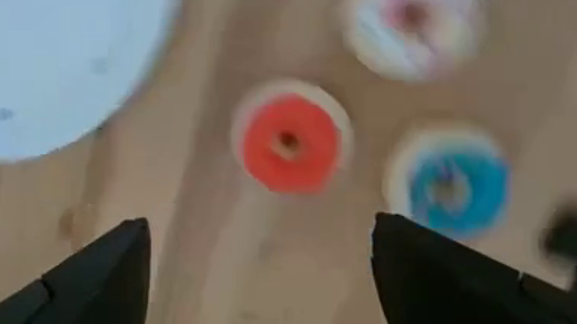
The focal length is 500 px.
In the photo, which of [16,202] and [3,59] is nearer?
[3,59]

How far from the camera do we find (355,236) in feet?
0.821

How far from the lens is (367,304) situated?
265 millimetres

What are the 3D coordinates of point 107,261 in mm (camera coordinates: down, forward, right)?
(16, 78, -29)

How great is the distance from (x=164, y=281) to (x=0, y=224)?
96mm

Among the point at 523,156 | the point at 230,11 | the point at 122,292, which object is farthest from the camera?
the point at 523,156

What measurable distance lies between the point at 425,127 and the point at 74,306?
0.189 meters

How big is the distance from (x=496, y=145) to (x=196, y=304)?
6.59 inches

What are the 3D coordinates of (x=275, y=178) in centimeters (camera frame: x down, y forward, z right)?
(0.7, 21.9, -0.7)

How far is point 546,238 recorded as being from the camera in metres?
0.244

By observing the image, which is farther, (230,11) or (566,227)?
(566,227)

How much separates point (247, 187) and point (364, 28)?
9.1 centimetres

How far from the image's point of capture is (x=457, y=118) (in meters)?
0.225

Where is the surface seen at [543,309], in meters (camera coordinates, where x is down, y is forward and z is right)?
(0.019, 0.069, 0.032)

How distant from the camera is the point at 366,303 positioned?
26.5 centimetres

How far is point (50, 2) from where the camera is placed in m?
0.207

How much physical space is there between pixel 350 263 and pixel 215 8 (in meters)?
0.139

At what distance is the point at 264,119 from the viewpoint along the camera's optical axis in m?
0.208

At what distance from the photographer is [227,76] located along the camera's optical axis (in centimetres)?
22.2

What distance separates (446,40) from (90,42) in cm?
15.1

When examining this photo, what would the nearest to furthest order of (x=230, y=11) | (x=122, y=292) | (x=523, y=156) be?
(x=122, y=292) < (x=230, y=11) < (x=523, y=156)

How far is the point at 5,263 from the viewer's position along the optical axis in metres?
0.267
